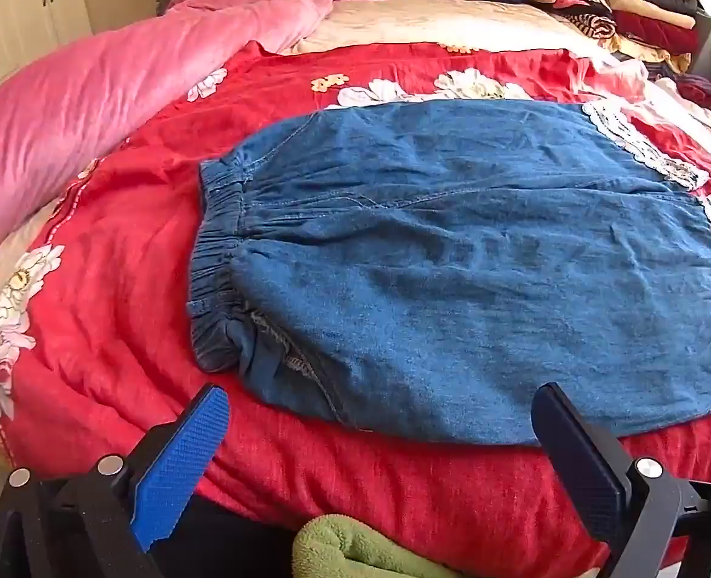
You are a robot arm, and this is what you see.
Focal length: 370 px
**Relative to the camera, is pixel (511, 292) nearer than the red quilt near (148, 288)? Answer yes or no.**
yes

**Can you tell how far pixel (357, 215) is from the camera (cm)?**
24.8

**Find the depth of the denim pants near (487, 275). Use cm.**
21.7

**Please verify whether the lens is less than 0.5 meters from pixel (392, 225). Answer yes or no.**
yes

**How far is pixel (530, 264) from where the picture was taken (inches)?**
8.8

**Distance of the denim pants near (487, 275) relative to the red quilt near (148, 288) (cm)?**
23.5

